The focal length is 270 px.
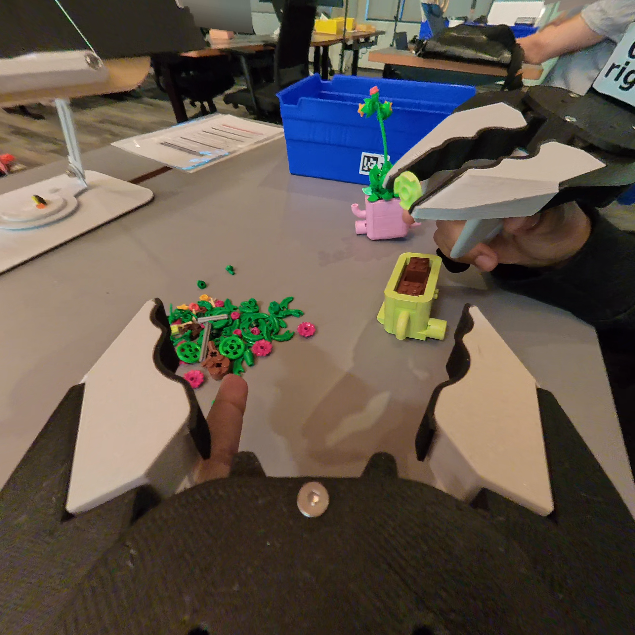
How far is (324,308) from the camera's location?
0.806 feet

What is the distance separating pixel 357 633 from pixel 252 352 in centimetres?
17.9

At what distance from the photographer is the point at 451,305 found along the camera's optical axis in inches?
10.02

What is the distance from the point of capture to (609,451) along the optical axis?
172 mm

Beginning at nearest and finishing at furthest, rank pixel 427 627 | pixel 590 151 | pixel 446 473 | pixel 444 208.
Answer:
pixel 427 627, pixel 446 473, pixel 444 208, pixel 590 151

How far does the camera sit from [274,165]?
0.463 meters

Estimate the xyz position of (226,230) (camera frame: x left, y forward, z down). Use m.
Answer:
(0.111, 0.326, -0.107)

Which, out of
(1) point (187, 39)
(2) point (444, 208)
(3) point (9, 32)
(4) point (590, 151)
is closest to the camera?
(2) point (444, 208)

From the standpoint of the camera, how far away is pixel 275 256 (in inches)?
11.64

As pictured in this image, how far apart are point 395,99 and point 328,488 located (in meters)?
0.621

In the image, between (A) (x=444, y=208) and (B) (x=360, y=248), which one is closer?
(A) (x=444, y=208)

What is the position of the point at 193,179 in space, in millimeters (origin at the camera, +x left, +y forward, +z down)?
(193, 415, -216)

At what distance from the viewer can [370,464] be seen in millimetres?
58

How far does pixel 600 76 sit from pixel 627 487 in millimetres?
245

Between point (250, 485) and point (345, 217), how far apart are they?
13.80 inches

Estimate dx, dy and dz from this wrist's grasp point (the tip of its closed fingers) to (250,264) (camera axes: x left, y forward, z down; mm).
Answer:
(72, 132, -43)

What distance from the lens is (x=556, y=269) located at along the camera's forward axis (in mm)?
221

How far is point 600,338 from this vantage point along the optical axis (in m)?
0.248

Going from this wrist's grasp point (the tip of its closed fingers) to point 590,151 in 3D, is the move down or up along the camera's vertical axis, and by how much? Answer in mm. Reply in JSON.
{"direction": "up", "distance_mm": 73}

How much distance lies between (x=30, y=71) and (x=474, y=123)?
13.07 inches

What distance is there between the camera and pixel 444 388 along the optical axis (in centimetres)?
7.8

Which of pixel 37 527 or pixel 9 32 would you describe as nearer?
pixel 37 527

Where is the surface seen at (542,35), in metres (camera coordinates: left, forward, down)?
(-0.940, 1.113, -1.179)

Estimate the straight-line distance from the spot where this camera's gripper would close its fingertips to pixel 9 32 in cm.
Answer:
32.8

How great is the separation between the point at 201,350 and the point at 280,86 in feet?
7.269

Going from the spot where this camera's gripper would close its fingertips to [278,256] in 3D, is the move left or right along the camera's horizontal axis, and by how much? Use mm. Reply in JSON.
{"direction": "left", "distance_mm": 43}

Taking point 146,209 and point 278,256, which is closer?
point 278,256
